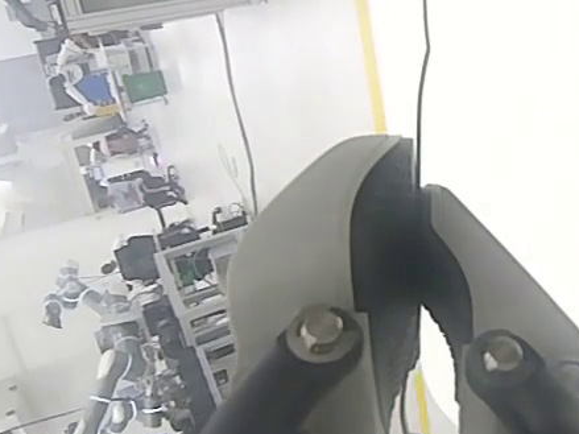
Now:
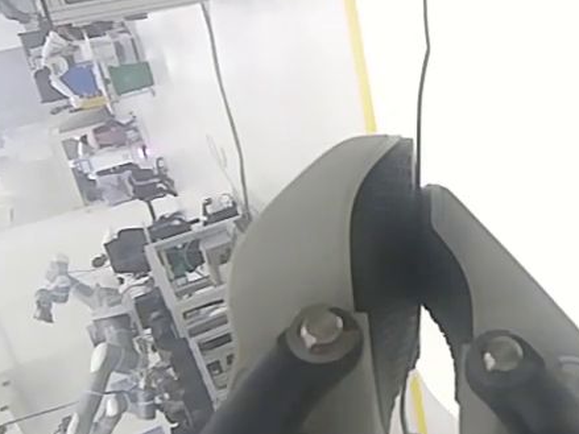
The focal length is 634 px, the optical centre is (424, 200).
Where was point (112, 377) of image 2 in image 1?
[119, 384]
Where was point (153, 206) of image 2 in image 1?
[163, 214]
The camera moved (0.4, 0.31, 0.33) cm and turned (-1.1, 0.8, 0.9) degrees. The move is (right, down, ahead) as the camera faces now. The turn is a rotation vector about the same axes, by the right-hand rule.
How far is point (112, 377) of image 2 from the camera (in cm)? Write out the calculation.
Same point in image 1: (119, 384)
Lens distortion: too large to triangulate
Depth ≈ 394.4 cm
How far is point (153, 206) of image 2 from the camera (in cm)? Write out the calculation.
Same point in image 1: (163, 214)
Lens distortion: small
With the camera's turn undone = (163, 214) rotated by (1.1, -0.8, -0.9) degrees = (153, 206)
Shift in x = 153 - 153 = 0 px, too small to triangulate
Depth ≈ 636.6 cm
